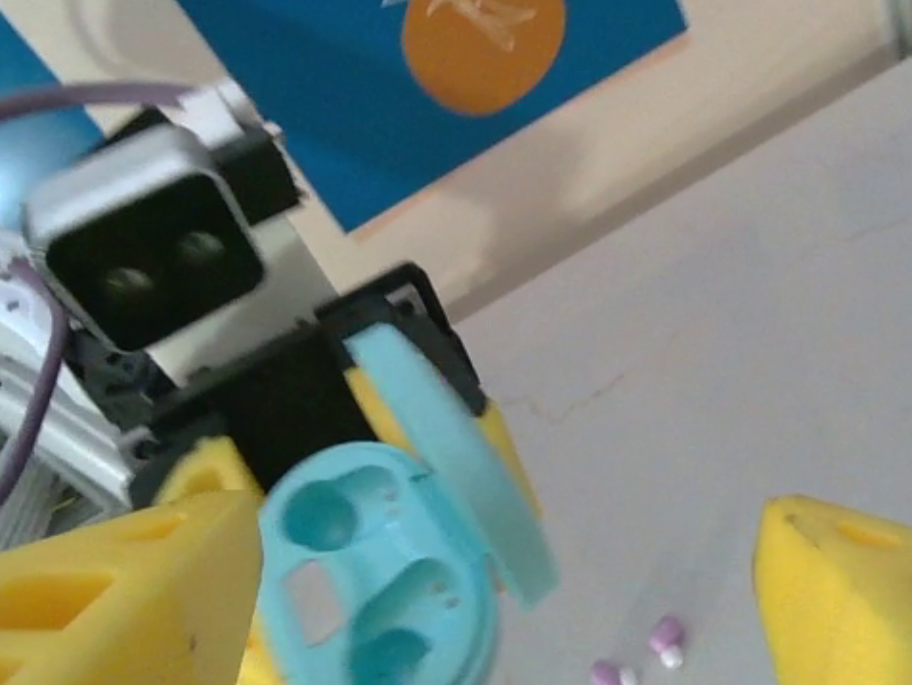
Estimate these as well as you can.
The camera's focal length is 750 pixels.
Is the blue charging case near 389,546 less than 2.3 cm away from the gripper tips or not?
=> No.
